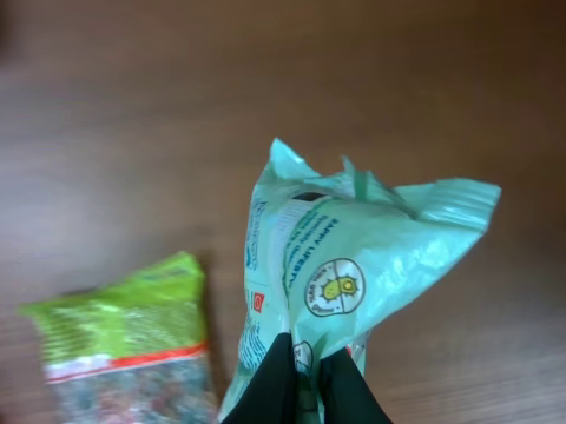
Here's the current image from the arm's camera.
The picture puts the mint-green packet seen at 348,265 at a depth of 8.4 centimetres.
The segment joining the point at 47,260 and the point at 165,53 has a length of 20.7 centimetres.
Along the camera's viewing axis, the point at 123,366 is 32.3 centimetres out.
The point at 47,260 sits 34.6 centimetres from the camera.
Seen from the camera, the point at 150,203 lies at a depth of 33.9 centimetres.
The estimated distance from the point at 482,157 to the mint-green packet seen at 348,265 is 29.0 centimetres.
